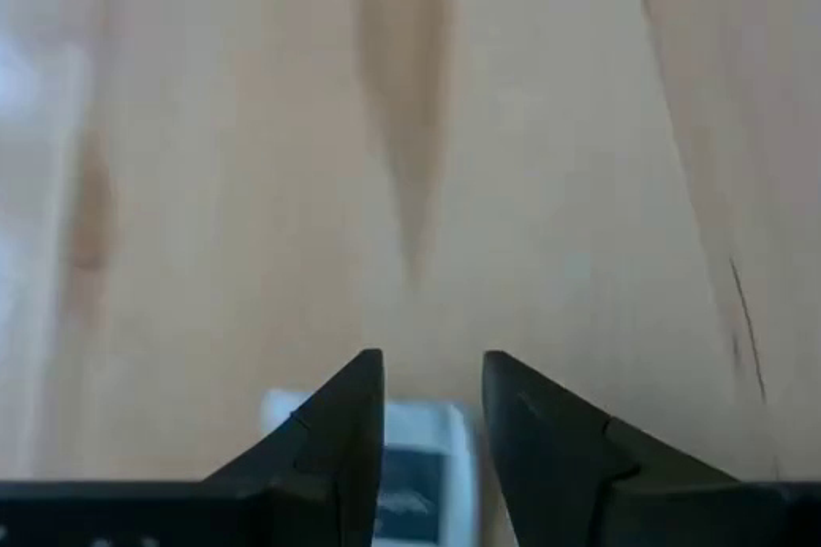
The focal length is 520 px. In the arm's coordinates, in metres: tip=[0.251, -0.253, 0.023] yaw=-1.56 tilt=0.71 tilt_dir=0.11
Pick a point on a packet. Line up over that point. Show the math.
Packet: pixel (412, 473)
Where the gripper would land: (438, 396)
Offset right in the image ≈ -0.006 m
Offset up in the image ≈ -0.019 m
Image right, in the arm's axes = (cos(yaw), sin(yaw)) = (cos(-1.56), sin(-1.56)) = (0.011, -1.000)
Image up, in the arm's axes = (-sin(yaw), cos(yaw)) = (1.000, 0.011)
Move = offset right * image right + offset up * image up = -0.006 * (0.011, -1.000) + (-0.019) * (1.000, 0.011) = (-0.019, 0.006) m
New position = tip + move = (0.251, -0.253) + (-0.019, 0.006) = (0.232, -0.247) m
Distance to move = sqrt((-0.019)^2 + 0.006^2) = 0.01992 m
Already lined up (within 0.02 m)? 0.01992 < 0.02, so yes
